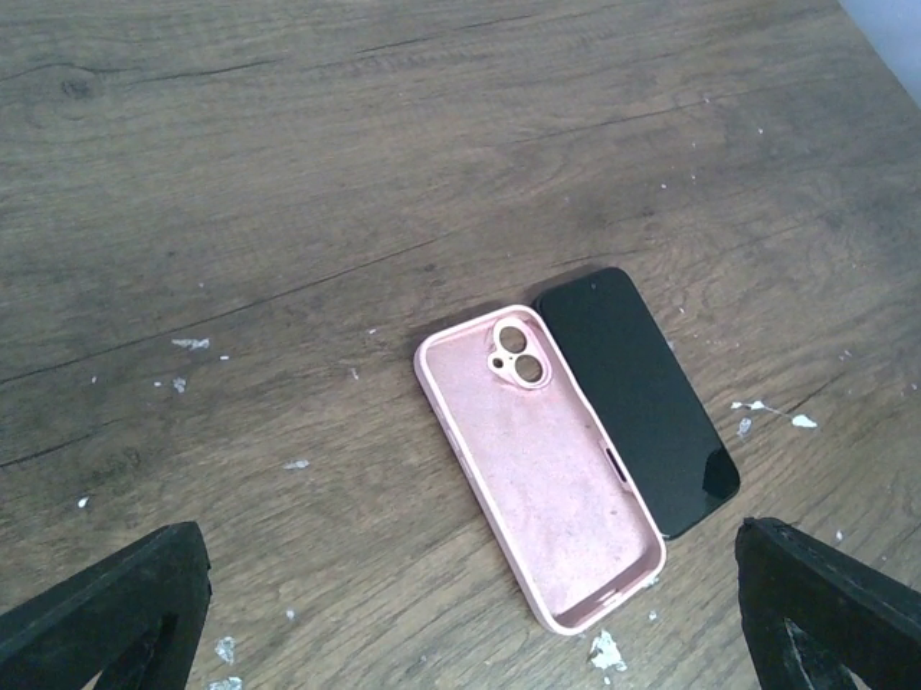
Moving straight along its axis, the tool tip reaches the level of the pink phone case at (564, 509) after 14.5 centimetres.
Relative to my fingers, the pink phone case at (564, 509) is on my right.
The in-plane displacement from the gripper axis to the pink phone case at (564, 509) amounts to 4.7 centimetres to the right and 11.5 centimetres down.
